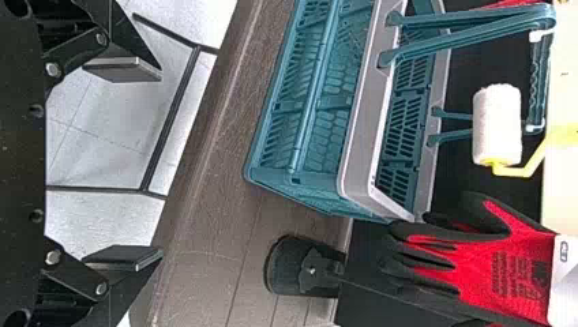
the surface at (x=518, y=160) or the basket at (x=351, y=130) farther away: the surface at (x=518, y=160)
the surface at (x=286, y=68) or the surface at (x=311, y=209) farther away: the surface at (x=311, y=209)
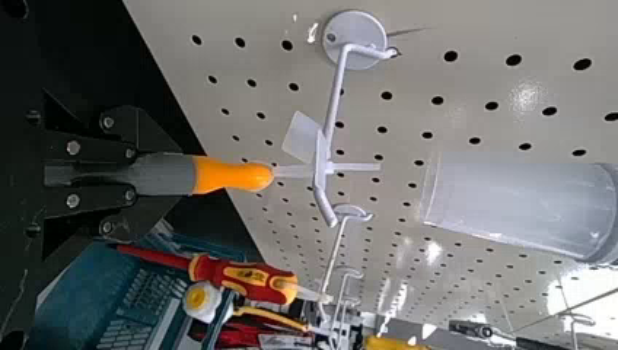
the surface at (x=567, y=133) or the surface at (x=472, y=261) farther away: the surface at (x=472, y=261)
the surface at (x=486, y=83) or the surface at (x=389, y=196) farther away: the surface at (x=389, y=196)
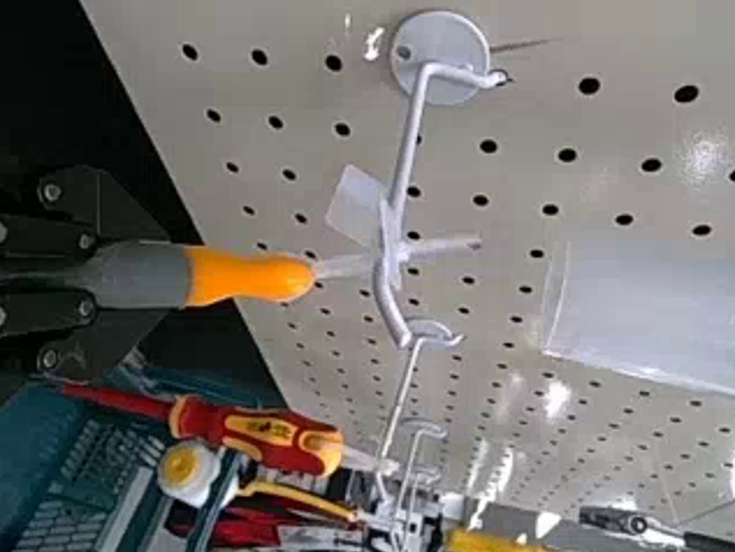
the surface at (x=337, y=249) or the surface at (x=506, y=172) farther away: the surface at (x=337, y=249)
the surface at (x=557, y=82) or the surface at (x=569, y=207) farther away: the surface at (x=569, y=207)
